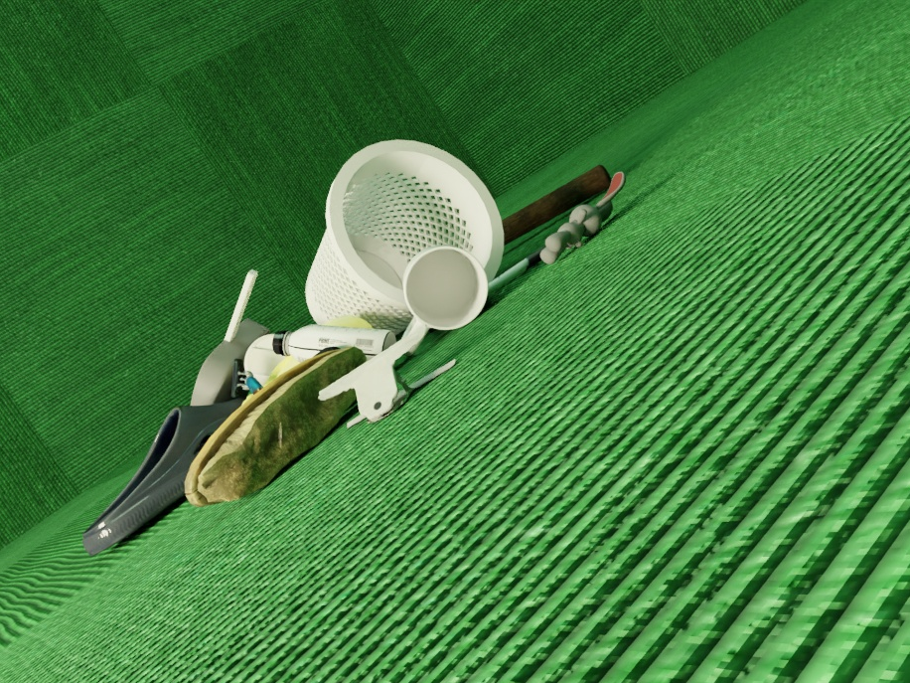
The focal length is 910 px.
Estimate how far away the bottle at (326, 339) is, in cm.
85.0
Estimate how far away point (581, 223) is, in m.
0.80
